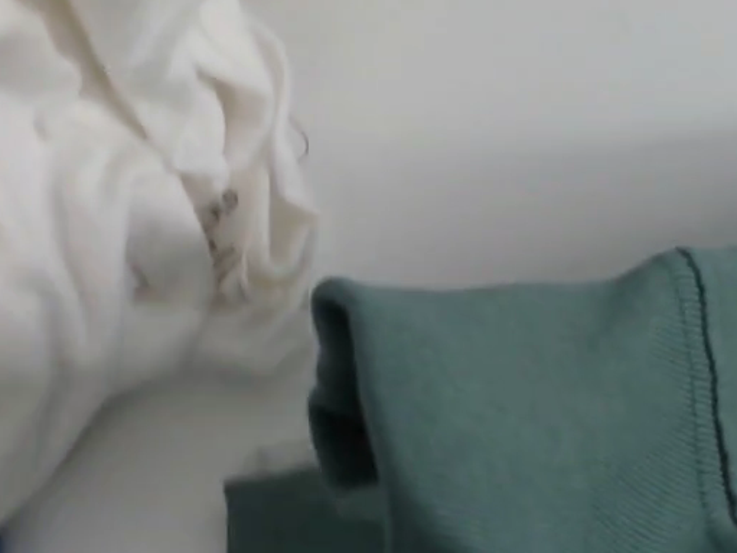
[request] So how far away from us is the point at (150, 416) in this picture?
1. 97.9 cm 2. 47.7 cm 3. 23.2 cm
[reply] 3. 23.2 cm
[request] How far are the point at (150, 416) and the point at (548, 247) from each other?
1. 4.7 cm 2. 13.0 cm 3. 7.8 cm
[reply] 3. 7.8 cm
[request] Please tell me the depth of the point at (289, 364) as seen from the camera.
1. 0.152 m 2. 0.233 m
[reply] 2. 0.233 m
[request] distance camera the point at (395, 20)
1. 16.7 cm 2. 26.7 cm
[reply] 2. 26.7 cm
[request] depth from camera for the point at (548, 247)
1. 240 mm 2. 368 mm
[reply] 1. 240 mm
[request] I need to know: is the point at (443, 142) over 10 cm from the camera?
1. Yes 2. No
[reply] 1. Yes
